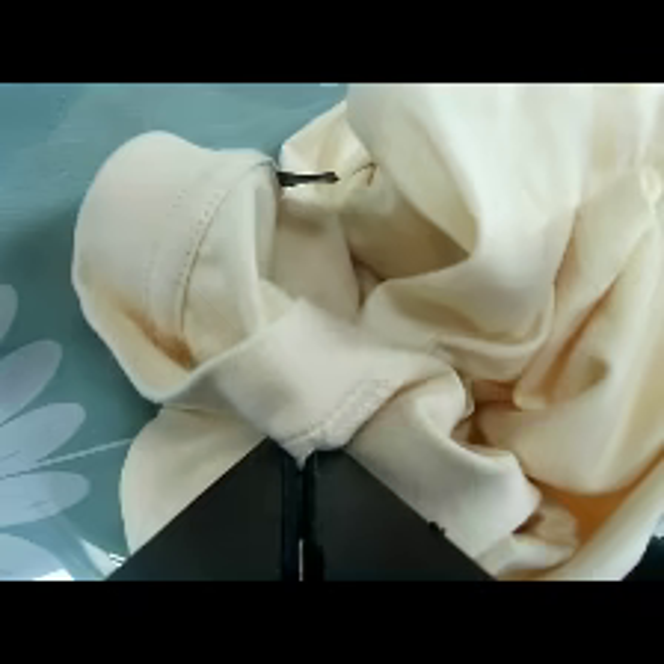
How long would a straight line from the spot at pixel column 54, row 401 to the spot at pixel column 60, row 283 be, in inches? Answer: 1.2 in
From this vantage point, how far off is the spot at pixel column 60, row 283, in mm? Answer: 185 mm
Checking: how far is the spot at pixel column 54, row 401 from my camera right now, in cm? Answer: 18.8 cm
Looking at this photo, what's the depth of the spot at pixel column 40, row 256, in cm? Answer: 18.0 cm
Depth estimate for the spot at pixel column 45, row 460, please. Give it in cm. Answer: 18.8 cm
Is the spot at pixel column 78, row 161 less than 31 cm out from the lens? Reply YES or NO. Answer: YES
